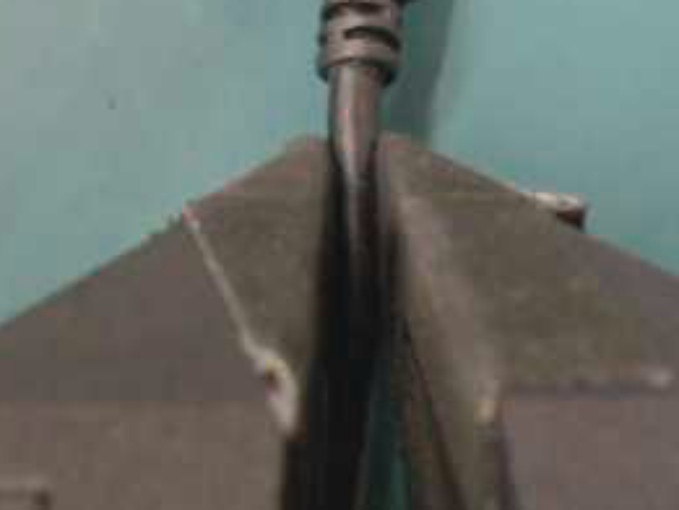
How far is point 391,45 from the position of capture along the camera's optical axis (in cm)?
16.1

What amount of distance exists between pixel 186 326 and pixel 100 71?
2.82 inches

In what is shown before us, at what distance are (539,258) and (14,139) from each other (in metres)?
0.066

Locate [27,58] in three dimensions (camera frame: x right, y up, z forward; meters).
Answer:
(-0.030, 0.019, 0.162)

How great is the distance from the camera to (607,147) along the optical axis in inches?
6.62

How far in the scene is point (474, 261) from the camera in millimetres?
110

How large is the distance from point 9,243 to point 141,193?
1.3cm

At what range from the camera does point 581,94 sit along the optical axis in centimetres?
17.0

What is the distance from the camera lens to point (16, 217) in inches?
6.16

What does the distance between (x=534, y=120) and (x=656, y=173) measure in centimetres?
1.3

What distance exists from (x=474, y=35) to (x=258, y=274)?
0.067 metres

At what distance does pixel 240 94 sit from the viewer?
164 mm

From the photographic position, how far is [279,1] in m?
0.168

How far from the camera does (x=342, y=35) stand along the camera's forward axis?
0.159 meters

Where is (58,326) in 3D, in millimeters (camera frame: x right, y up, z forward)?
(-16, -4, 95)

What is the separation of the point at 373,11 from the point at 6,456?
0.092m

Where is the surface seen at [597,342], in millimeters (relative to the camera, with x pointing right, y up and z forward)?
(14, -5, 92)

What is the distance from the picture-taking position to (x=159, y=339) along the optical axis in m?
0.093
